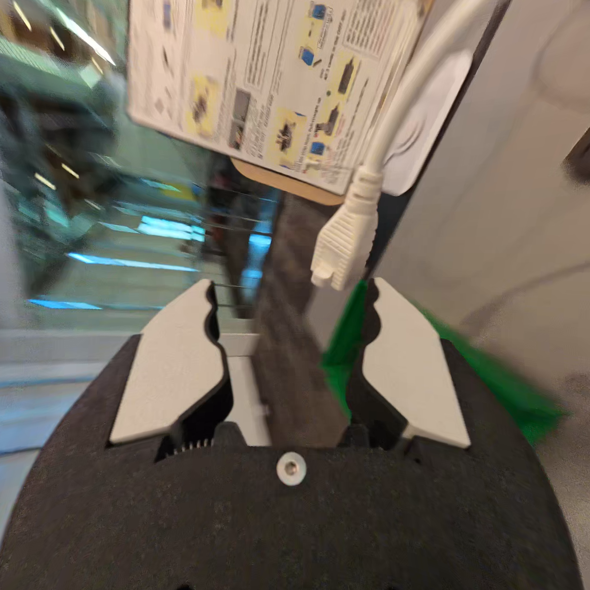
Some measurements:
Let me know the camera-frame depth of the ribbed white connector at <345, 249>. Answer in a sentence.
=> The ribbed white connector at <345, 249> sits 5.0 in from the camera.
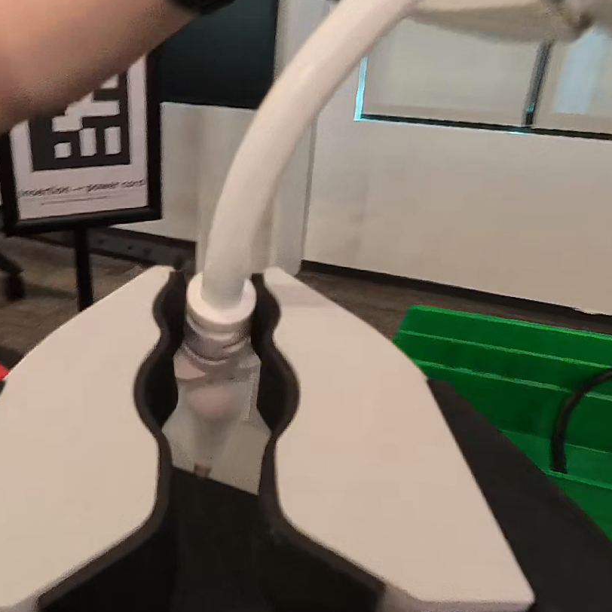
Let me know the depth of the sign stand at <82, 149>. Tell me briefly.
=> The sign stand at <82, 149> sits 33.8 in from the camera.
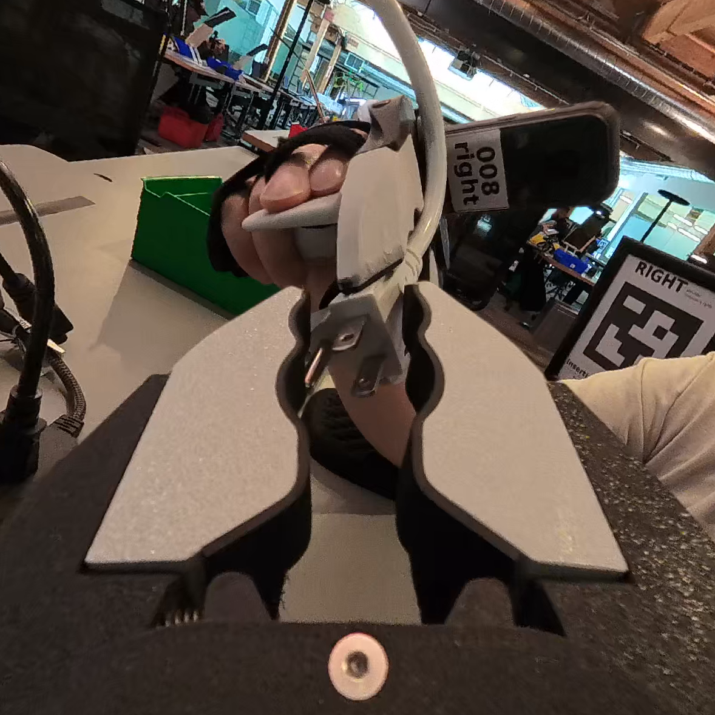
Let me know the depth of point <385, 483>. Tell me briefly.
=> Point <385, 483> sits 17.6 in from the camera.
